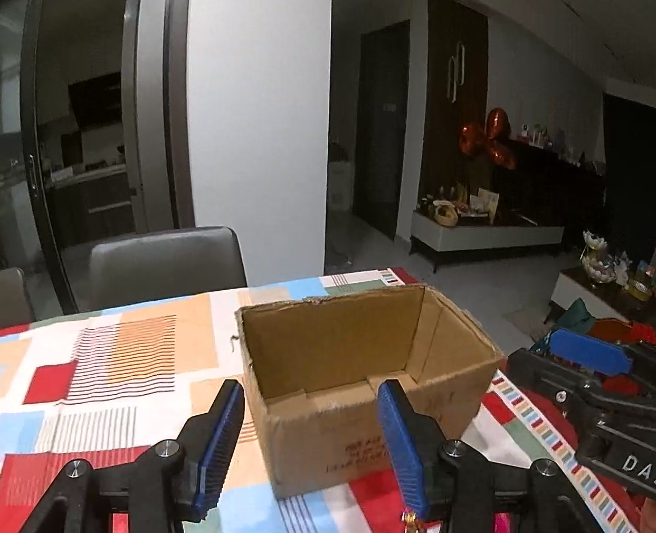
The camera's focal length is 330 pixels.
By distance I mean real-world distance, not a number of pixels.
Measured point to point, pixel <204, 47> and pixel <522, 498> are 141.2 centimeters apart.
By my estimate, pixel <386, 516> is 25.2 centimeters from the camera.
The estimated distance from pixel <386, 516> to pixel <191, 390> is 30.0 centimeters.
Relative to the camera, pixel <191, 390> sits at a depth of 39.6 centimeters.
